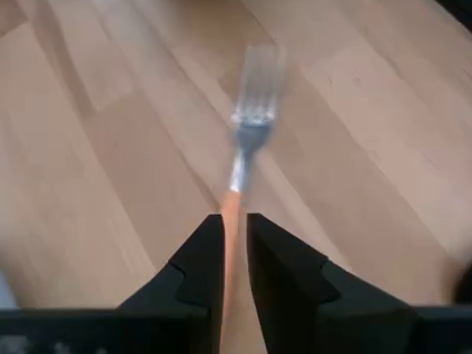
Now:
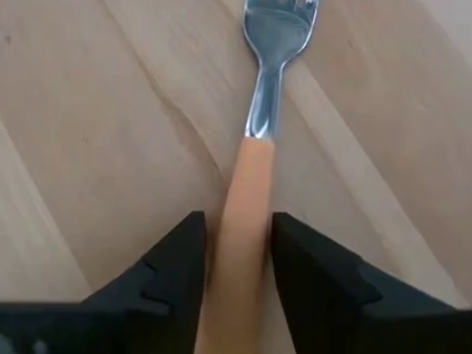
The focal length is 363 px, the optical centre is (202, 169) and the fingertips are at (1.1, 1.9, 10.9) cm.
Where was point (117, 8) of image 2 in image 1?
[170, 127]
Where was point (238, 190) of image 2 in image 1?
[225, 218]
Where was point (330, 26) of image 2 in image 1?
[283, 129]
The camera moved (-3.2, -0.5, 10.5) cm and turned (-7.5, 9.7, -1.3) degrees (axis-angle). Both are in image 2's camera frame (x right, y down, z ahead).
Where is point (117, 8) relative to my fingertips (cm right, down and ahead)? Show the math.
Same point in image 1: (170, 127)
Lens distortion: small
Without the rotation = (170, 127) rotated by (7.5, -9.7, 1.3) degrees = (106, 74)
Parallax in y = 74 - 8 = 66 px
Pixels from centre = 74 - 169 = -95 px
Depth = (focal length * move down - pixels from centre * move ahead) / parallax = (363 * (-0.5) - (-95) * 10.5) / 66 = (-181.5 - (-997.5)) / 66 = 816 / 66 = 12.4 cm
Right of the camera = (x - centre x) * depth / focal length = (117 - 202) * 12.4 / 363 = -2.9 cm
Down from the camera = (y - centre y) * depth / focal length = (8 - 169) * 12.4 / 363 = -5.5 cm
From the fingertips = (right, down, depth) - fingertips = (-2.9, -5.5, 12.4) - (1.1, 1.9, 10.9) = (-4.0, -7.4, 1.5) cm
Would closing now pinch that exact spot? no
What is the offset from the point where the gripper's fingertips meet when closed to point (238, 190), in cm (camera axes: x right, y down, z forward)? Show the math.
Same point in image 1: (225, 218)
Lens distortion: small
Without the rotation = (225, 218) rotated by (7.5, -9.7, 1.3) degrees = (163, 170)
Parallax in x = 163 - 238 = -75 px
Pixels from centre = 163 - 202 = -39 px
Depth = (focal length * move right - pixels from centre * move ahead) / parallax = (363 * (-3.2) - (-39) * 10.5) / (-75) = (-1161.6 - (-409.5)) / (-75) = -752.1 / (-75) = 10.0 cm
Right of the camera = (x - centre x) * depth / focal length = (238 - 202) * 10.0 / 363 = 1.0 cm
Down from the camera = (y - centre y) * depth / focal length = (190 - 169) * 10.0 / 363 = 0.6 cm
From the fingertips = (right, down, depth) - fingertips = (1.0, 0.6, 10.0) - (1.1, 1.9, 10.9) = (-0.1, -1.3, -0.9) cm
Would closing now pinch that exact spot? maybe
